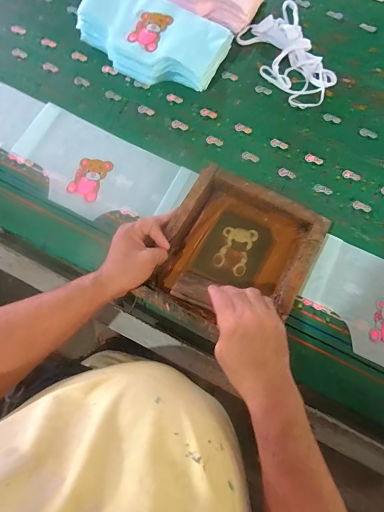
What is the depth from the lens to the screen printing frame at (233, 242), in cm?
54.6
